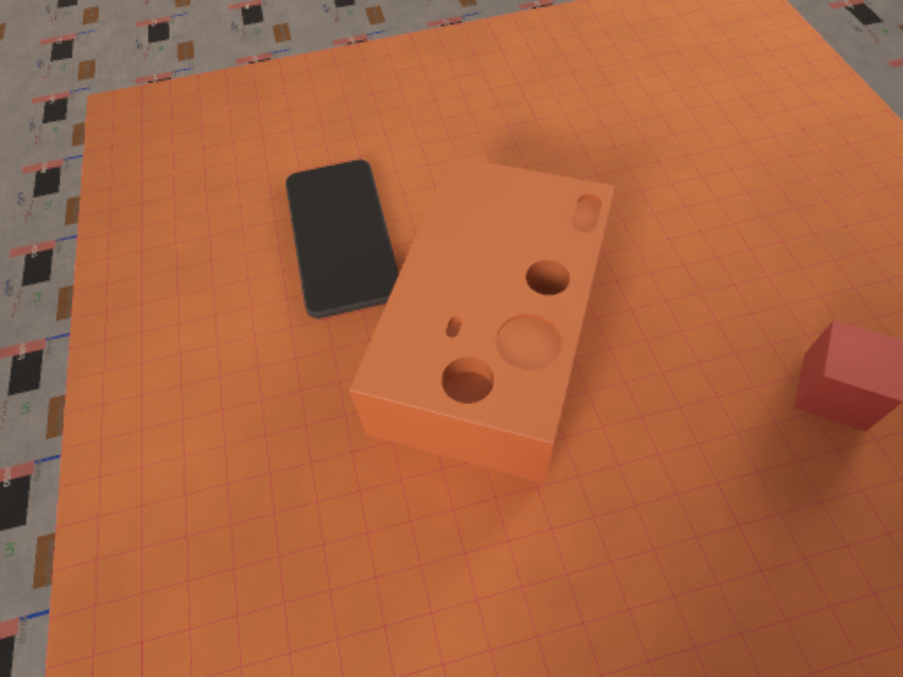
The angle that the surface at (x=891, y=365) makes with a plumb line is 90°.
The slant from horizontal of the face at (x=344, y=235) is 0°.
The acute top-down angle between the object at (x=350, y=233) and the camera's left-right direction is 76°.
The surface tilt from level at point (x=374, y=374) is 0°.
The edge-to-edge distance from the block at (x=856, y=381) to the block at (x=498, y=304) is 6 inches.
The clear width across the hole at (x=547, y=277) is 1 inch.
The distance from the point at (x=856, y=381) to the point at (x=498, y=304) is 9 inches.
